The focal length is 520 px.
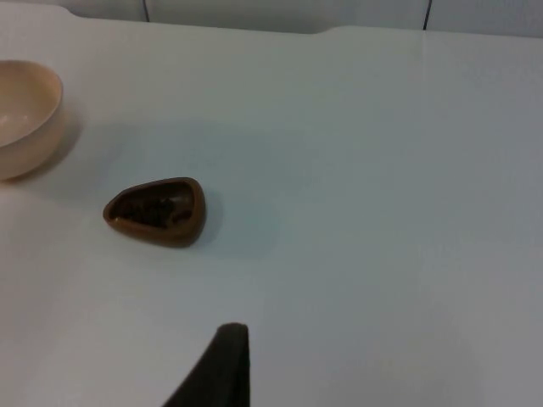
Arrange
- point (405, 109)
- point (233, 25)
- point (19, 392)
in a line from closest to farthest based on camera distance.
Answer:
point (19, 392), point (405, 109), point (233, 25)

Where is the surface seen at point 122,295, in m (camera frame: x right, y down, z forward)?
(-0.128, 0.067, 0.450)

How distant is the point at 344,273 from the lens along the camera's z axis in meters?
0.459

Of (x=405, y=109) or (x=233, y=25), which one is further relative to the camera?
(x=233, y=25)

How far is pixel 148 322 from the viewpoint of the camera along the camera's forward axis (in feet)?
1.419

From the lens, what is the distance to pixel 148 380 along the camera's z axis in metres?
0.401

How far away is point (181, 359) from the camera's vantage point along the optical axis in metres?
0.411

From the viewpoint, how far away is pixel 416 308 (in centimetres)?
43.5

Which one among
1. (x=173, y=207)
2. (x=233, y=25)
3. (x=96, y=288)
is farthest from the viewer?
(x=233, y=25)

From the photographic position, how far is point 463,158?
549mm

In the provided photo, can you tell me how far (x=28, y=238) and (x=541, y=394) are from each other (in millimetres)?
456

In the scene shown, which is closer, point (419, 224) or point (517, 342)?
point (517, 342)

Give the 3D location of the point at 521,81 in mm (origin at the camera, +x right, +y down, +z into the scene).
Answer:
(304, -166, 633)

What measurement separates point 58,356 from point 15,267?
0.350 feet

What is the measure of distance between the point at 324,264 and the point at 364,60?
328 millimetres

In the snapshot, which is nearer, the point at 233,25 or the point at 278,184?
the point at 278,184

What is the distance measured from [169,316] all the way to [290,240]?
5.14 inches

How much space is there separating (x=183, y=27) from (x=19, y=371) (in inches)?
20.10

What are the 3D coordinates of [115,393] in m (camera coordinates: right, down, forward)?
(-0.117, 0.133, 0.395)

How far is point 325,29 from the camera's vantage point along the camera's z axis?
0.733 meters

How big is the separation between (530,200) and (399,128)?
0.156 meters

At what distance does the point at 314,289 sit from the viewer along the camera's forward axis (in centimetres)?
44.9

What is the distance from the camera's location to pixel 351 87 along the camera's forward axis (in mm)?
634
